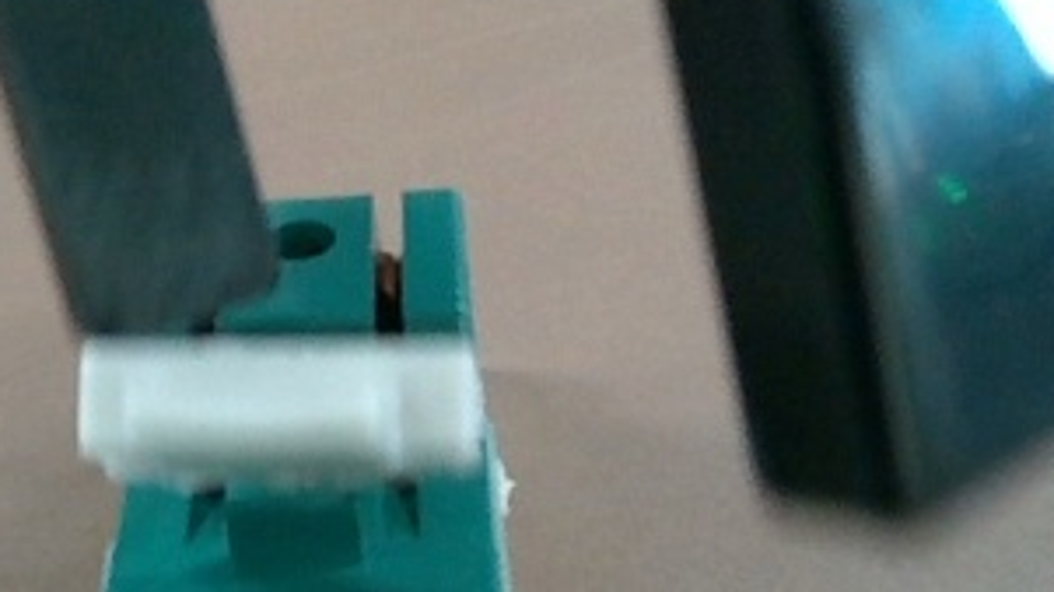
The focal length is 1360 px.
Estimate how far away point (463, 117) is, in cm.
28.8
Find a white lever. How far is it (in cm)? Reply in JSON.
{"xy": [278, 401], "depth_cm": 12.3}
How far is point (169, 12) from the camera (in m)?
0.135
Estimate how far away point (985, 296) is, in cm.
9.6
